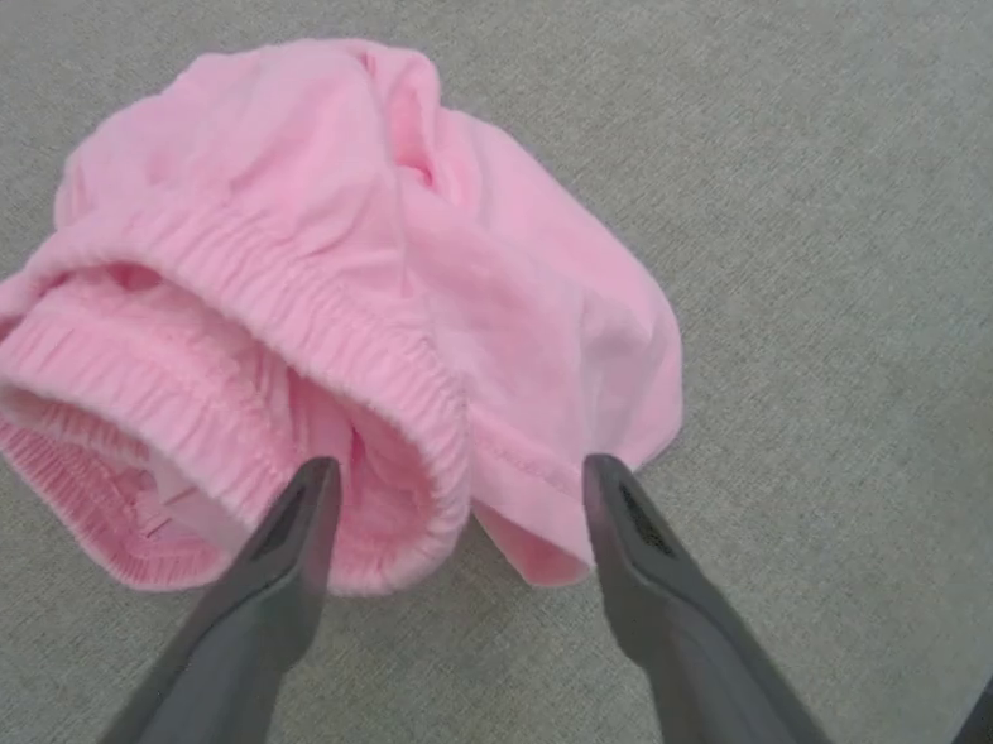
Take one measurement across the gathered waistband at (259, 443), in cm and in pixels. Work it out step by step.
Real size ≈ 8.7 cm
Endpoints: (70, 226), (387, 590)
Size in pixels = sqrt((387 - 70)^2 + (590 - 226)^2) = 483 px
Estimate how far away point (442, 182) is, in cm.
14.8
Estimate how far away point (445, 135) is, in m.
0.154
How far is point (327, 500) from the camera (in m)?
0.097
